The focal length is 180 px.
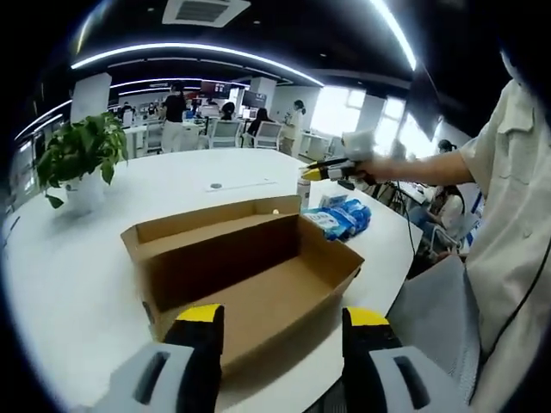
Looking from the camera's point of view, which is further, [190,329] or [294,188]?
[294,188]

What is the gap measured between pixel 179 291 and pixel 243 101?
12.161 ft

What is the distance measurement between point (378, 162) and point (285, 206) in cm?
24.7

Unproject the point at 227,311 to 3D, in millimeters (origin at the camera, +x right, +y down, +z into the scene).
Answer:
(-83, 128, 236)

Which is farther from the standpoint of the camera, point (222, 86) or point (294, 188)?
point (222, 86)

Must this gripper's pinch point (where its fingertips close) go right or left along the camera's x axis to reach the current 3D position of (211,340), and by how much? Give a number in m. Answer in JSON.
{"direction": "left", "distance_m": 0.030}

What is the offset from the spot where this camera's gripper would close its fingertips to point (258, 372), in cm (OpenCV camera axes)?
(-3.0, 13.8, 4.7)

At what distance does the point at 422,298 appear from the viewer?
268 millimetres

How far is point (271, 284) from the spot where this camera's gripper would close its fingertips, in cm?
18.4

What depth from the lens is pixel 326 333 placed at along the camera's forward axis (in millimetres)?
239

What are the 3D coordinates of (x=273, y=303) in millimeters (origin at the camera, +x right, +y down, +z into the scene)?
(-17, 124, 268)

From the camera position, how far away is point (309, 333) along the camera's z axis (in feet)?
0.772

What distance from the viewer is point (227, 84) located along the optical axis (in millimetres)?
2393

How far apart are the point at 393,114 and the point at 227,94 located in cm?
378.8

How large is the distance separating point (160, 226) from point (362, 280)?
435 mm

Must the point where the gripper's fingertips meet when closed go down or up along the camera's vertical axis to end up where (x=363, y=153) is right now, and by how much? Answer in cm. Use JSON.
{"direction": "up", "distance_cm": 21.2}

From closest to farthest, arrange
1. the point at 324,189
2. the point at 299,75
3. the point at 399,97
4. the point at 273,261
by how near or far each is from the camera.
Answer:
the point at 273,261, the point at 324,189, the point at 399,97, the point at 299,75

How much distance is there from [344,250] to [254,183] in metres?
0.471

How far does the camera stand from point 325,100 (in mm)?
4255

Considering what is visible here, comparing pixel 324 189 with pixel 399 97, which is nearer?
pixel 324 189

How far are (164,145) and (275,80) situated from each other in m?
4.685

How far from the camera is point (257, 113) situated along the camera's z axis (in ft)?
9.173

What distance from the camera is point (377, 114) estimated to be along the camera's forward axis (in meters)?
3.507

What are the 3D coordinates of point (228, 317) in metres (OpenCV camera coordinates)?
(-0.080, 0.133, 0.229)

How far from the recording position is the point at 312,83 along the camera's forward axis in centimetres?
416.3

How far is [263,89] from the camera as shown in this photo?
15.389 feet

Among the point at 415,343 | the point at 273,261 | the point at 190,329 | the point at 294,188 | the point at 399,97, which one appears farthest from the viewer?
the point at 399,97
